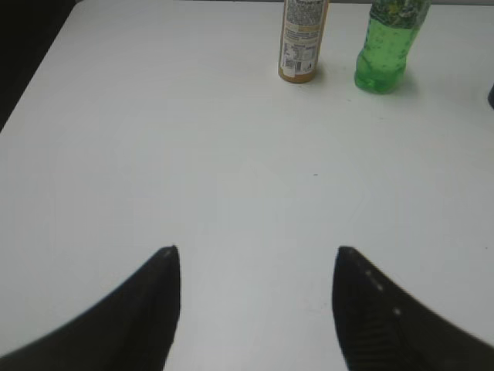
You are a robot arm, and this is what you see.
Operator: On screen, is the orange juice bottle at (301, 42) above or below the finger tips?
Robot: The orange juice bottle at (301, 42) appears above the finger tips in the 2D image.
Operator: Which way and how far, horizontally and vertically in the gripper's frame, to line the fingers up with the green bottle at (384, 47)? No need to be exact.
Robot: In the tool frame, pointing the fingers straight at the green bottle at (384, 47) calls for a shift of 16 centimetres right and 5 centimetres up.
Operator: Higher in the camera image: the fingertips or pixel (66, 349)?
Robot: The fingertips are higher in the camera image.
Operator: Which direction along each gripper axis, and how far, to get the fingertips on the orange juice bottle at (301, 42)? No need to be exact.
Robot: It's 6 centimetres right, 6 centimetres up and 39 centimetres forward in the gripper's frame.
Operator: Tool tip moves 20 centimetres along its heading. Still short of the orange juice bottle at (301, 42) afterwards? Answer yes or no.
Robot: Yes.
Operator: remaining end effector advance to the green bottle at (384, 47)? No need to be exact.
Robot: 38 centimetres from the fingertips.
